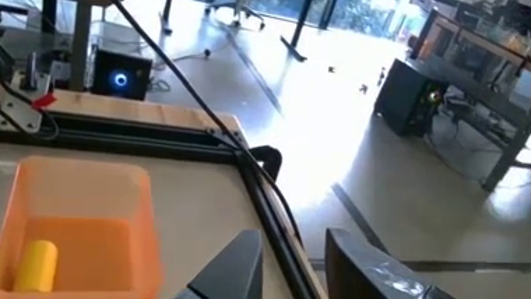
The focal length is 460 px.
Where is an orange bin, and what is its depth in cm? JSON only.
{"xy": [81, 207], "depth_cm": 48.4}
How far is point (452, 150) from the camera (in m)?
3.360
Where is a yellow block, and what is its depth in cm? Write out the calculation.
Position in the image: (34, 278)
Edges: (20, 264), (55, 270)
Span in pixels = sqrt((55 - 20)^2 + (270 - 264)^2) = 36 px
Actual span: about 3.0 cm
Depth = focal length * actual span / span in pixels = 460 * 3.0 / 36 = 38.3 cm
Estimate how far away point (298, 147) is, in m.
2.731
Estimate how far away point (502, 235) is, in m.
2.529
